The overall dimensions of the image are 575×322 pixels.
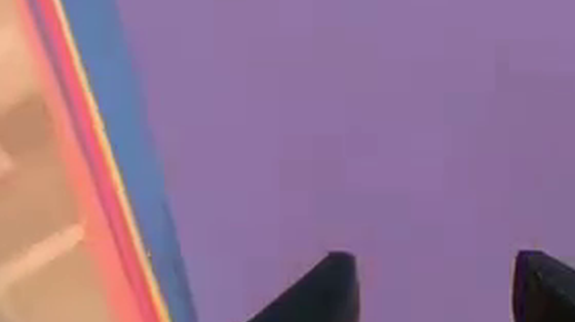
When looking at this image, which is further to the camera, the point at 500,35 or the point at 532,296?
the point at 500,35

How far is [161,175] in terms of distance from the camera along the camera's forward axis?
307mm

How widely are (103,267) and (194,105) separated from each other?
0.081 metres

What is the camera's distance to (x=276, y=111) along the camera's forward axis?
0.308 metres

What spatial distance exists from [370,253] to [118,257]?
0.111m

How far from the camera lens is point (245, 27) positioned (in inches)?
12.28

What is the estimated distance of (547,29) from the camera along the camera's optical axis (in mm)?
310

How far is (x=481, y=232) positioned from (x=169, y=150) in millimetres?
147

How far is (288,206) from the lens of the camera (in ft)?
0.999

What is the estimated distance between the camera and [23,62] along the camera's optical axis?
312mm

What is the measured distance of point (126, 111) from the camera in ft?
1.015

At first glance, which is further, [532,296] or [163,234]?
[163,234]

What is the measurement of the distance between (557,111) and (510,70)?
0.100 feet

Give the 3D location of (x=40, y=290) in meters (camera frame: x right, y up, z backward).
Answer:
(-0.105, -0.056, -0.303)

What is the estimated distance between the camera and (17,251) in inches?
12.00

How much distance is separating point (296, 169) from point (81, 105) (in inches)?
3.89

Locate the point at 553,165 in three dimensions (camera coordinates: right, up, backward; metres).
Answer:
(0.127, -0.002, -0.304)

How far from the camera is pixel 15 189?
0.307 meters

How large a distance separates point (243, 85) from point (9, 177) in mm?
109

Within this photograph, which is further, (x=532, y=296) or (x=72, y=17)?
(x=72, y=17)

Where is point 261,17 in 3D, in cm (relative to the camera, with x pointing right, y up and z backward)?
(-1.1, 6.6, -31.2)
